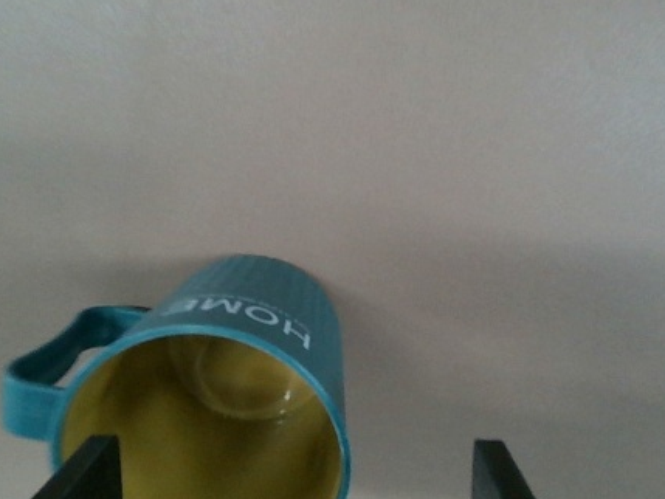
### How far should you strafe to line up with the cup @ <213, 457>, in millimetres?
left by 37

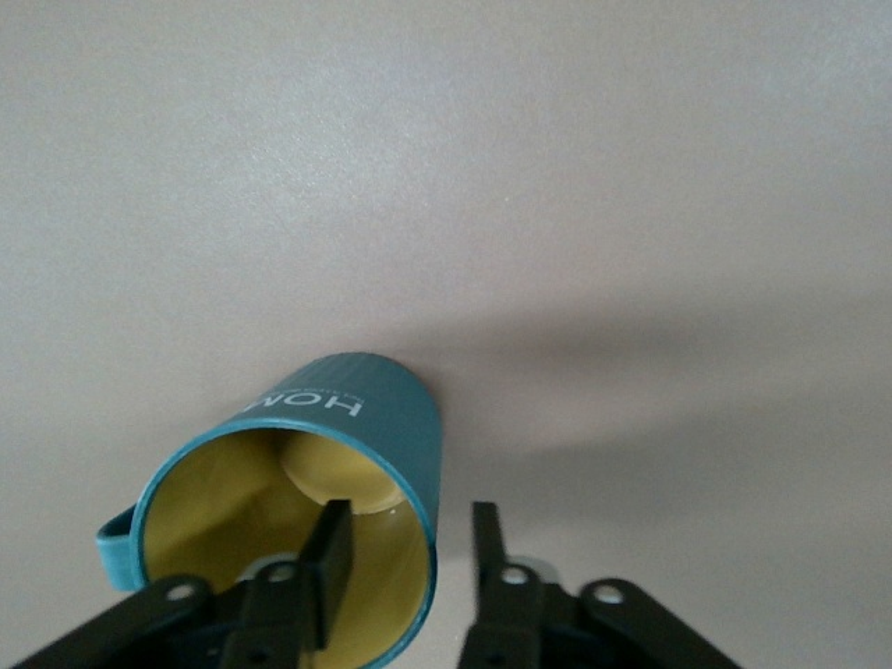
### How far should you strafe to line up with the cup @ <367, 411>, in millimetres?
left by 15

